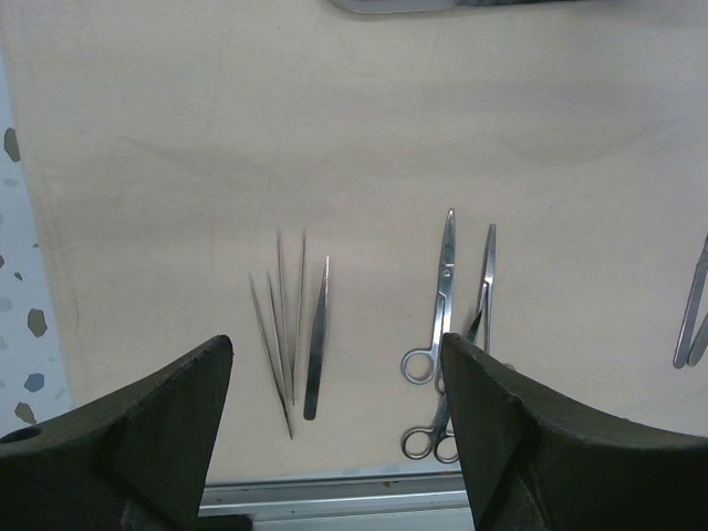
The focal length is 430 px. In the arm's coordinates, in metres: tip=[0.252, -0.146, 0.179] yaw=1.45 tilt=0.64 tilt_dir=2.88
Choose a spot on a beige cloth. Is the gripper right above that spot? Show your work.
Beige cloth: at (188, 127)
Going straight down, the gripper lands at: (322, 255)
Offset right in the picture ≈ -0.086 m
Offset up in the picture ≈ 0.086 m
Picture right, in the arm's axes = (cos(yaw), sin(yaw)) = (cos(1.45), sin(1.45)) = (0.121, 0.993)
Picture up, in the arm's axes = (-sin(yaw), cos(yaw)) = (-0.993, 0.121)
Move = offset right · picture right + offset up · picture up = -0.086 · (0.121, 0.993) + 0.086 · (-0.993, 0.121) = (-0.096, -0.075) m
New position = tip + move = (0.252, -0.146) + (-0.096, -0.075) = (0.156, -0.221) m
Distance to move = √((-0.096)² + (-0.075)²) = 0.122 m
Lined up (within 0.02 m)? 0.122 ≥ 0.02, so no
